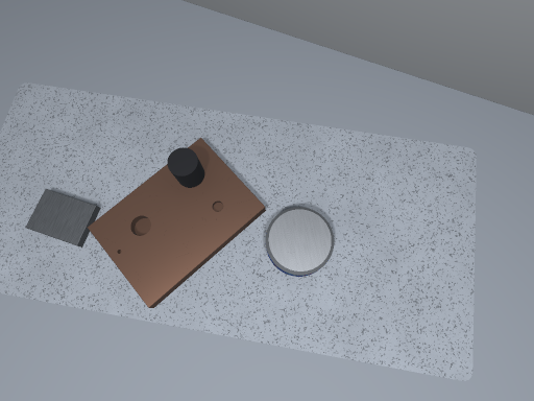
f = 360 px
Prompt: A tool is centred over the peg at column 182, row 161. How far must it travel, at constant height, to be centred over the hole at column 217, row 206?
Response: about 5.8 cm

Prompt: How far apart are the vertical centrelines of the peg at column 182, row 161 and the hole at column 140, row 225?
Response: about 9.2 cm

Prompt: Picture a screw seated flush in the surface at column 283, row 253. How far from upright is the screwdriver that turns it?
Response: about 0 deg

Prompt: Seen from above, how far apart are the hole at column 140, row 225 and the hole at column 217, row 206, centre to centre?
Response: about 10.2 cm

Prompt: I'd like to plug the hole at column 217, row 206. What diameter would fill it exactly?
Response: about 1.5 cm

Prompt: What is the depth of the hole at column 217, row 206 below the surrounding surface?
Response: about 0.7 cm

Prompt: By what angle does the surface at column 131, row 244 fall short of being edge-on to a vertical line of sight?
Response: about 90 deg

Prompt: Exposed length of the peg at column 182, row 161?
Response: about 4.5 cm

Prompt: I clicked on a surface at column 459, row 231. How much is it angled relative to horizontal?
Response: about 0 deg

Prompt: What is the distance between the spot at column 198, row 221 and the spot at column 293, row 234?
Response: about 12.3 cm

